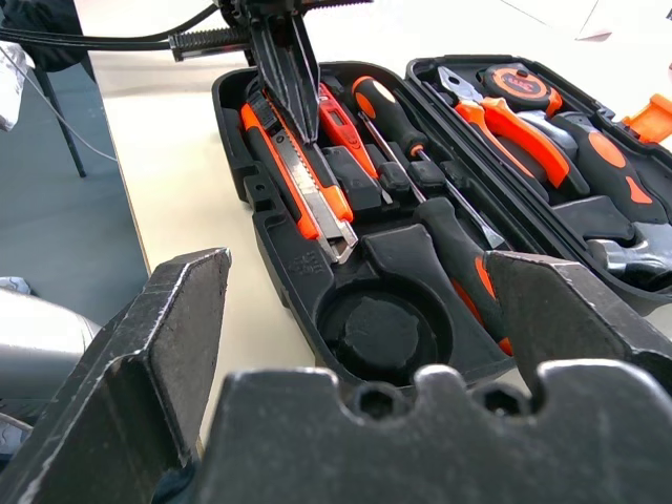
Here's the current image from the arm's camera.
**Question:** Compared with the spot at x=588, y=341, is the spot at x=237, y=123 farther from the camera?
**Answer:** yes

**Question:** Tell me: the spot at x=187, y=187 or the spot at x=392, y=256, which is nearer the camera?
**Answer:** the spot at x=392, y=256

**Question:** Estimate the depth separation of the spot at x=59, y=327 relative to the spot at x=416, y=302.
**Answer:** 14.7 cm

